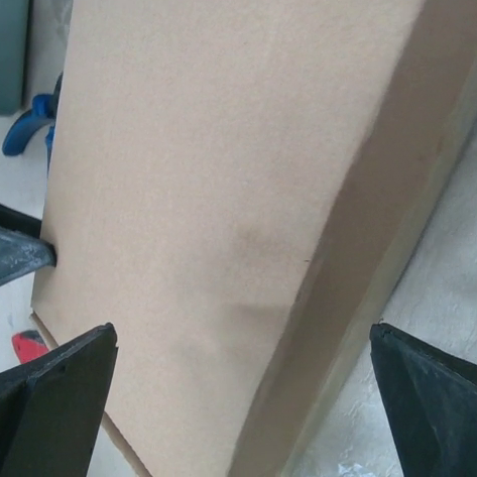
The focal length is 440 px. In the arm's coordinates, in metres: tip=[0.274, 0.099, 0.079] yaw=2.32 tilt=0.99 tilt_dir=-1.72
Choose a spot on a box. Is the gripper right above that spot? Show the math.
Box: pixel (268, 113)
Where the gripper would land: (252, 316)
Offset right in the picture ≈ 0.009 m
Offset up in the picture ≈ 0.067 m
Picture right, in the arm's axes = (cos(yaw), sin(yaw)) = (cos(2.32), sin(2.32)) = (-0.681, 0.732)
Picture up, in the arm's axes = (-sin(yaw), cos(yaw)) = (-0.732, -0.681)
Move = offset right × picture right + offset up × picture up = 0.009 × (-0.681, 0.732) + 0.067 × (-0.732, -0.681) = (-0.055, -0.039) m
Target = tip + move = (0.274, 0.099) + (-0.055, -0.039) = (0.219, 0.060) m
Length of the move = √((-0.055)² + (-0.039)²) = 0.067 m
Lined up (within 0.02 m)? 0.067 ≥ 0.02, so no
